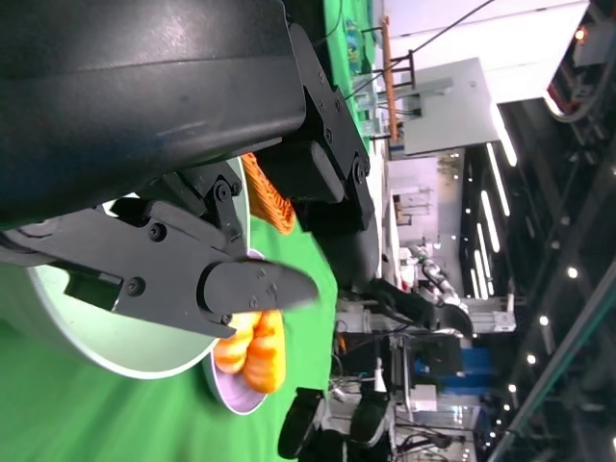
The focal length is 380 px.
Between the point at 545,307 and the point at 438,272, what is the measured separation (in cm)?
397.8

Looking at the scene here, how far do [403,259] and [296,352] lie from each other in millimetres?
2559

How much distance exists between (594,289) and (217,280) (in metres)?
5.756

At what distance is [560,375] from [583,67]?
162.53 inches

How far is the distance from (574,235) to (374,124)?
16.064 feet

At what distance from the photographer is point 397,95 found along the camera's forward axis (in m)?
1.590

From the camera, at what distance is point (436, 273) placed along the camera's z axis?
2563mm

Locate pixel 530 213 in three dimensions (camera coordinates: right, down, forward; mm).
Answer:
(3222, -273, 5585)

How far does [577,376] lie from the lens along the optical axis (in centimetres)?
506.3

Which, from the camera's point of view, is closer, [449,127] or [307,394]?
[307,394]

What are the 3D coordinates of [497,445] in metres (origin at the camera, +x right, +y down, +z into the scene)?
(2.851, 3.332, 5.823)

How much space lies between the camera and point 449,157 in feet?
19.088

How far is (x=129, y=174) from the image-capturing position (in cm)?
6.0

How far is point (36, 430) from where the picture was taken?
23.2cm

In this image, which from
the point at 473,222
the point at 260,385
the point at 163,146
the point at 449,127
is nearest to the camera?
the point at 163,146

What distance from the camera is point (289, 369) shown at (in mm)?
646

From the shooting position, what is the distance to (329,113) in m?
0.120

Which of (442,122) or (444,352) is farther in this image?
(444,352)

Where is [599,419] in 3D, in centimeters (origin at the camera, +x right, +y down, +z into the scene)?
(365.5, 240.8, 479.1)

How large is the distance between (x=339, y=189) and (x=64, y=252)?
8.3 cm

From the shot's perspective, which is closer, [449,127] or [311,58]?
[311,58]

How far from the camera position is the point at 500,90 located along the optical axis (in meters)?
2.279

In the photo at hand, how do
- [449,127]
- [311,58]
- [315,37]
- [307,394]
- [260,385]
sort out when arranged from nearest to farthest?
[311,58] < [307,394] < [260,385] < [315,37] < [449,127]
